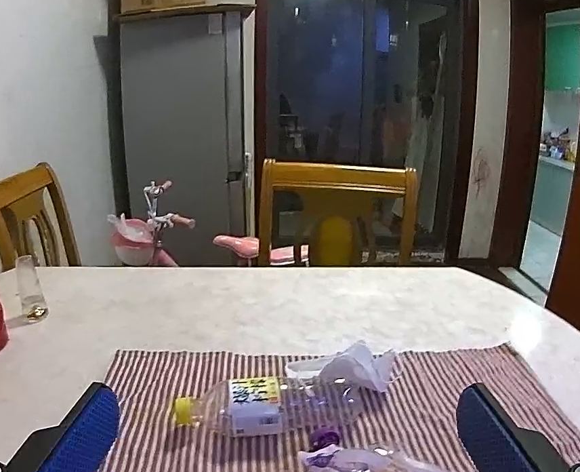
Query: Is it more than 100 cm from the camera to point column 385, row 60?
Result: yep
